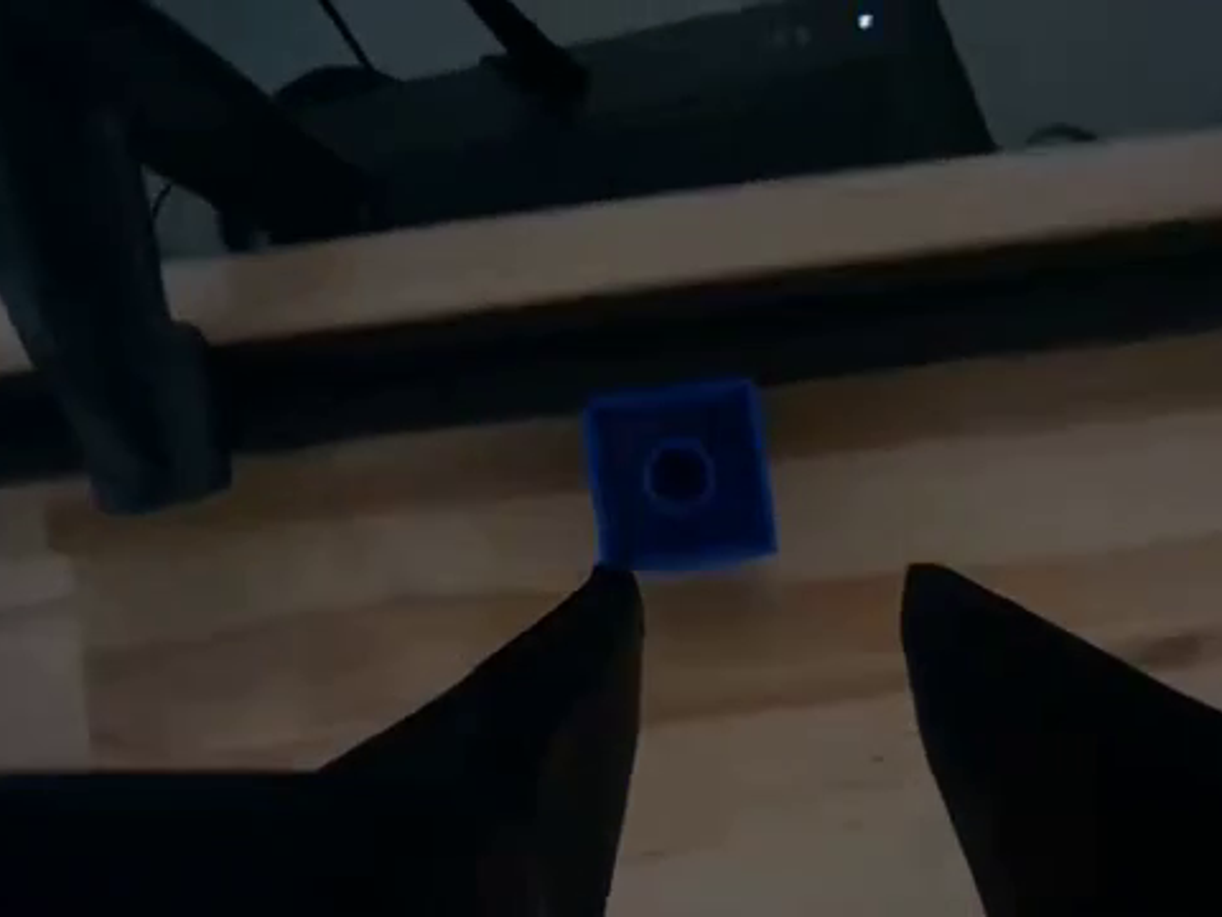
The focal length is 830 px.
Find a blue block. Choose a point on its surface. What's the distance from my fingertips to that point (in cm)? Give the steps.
Where the fingertips would meet: at (782, 610), depth ≈ 11.0 cm
Blue block: at (675, 436), depth ≈ 14.9 cm
Ahead = object depth − fingertip depth = 14.9 − 11.0 = 3.9 cm
Right of the fingertips ≈ -1.5 cm
Down from the fingertips ≈ -2.4 cm
Straight-line distance = √(ahead² + right² + down²) = √(3.9² + (-1.5)² + (-2.4)²) = 4.8 cm
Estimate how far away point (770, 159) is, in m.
0.546
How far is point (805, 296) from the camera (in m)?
0.153
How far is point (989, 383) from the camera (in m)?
0.170
